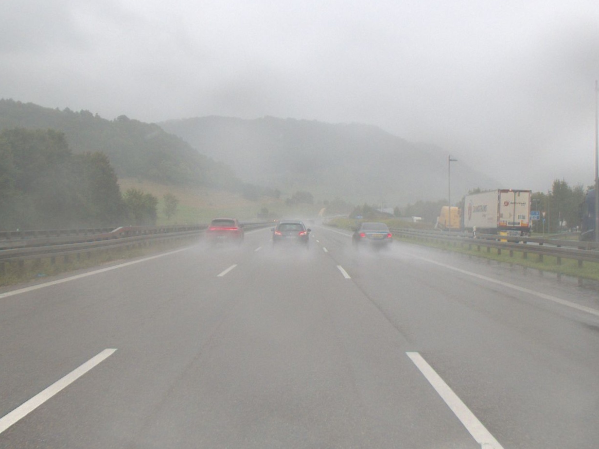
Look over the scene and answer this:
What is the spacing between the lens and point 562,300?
15.3 meters

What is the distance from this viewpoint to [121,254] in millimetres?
31468

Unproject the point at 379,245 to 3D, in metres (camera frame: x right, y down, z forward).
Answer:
(3.98, 1.01, 38.90)

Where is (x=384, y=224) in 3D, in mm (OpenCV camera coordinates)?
(4253, 1, 39054)

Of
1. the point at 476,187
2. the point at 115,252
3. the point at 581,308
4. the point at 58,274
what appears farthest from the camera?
the point at 476,187

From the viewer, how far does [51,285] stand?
18.0 metres

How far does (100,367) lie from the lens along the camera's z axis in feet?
27.1

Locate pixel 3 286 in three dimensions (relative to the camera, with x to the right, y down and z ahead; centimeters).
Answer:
(-675, 136, 1802)

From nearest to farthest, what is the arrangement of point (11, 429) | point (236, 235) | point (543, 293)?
point (11, 429), point (543, 293), point (236, 235)

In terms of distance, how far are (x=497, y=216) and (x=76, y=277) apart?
46.3m

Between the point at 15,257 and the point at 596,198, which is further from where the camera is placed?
the point at 596,198

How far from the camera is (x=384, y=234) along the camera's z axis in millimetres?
38809

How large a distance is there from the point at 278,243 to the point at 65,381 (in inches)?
1148

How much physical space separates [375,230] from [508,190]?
25894 millimetres

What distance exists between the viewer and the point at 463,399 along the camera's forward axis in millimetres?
6800

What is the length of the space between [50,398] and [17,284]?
510 inches

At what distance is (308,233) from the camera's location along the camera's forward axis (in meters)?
36.8

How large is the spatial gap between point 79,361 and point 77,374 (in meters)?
0.90

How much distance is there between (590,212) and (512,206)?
2056cm

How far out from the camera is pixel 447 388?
23.8 feet

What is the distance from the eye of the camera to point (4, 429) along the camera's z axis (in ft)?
19.1

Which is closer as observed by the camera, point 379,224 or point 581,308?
point 581,308

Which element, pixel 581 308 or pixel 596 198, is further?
pixel 596 198
